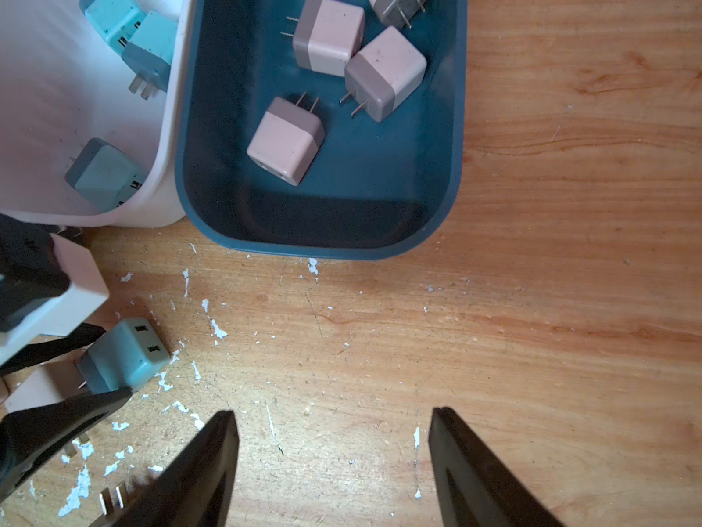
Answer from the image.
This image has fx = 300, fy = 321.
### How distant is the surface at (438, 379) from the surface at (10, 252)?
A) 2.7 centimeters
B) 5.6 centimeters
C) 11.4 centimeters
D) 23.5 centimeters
D) 23.5 centimeters

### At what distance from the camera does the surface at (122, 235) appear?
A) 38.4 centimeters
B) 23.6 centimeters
B) 23.6 centimeters

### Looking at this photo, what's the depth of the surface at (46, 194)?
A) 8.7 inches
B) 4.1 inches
A) 8.7 inches

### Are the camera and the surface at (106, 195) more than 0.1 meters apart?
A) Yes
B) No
A) Yes

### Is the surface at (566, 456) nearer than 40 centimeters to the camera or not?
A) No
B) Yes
B) Yes

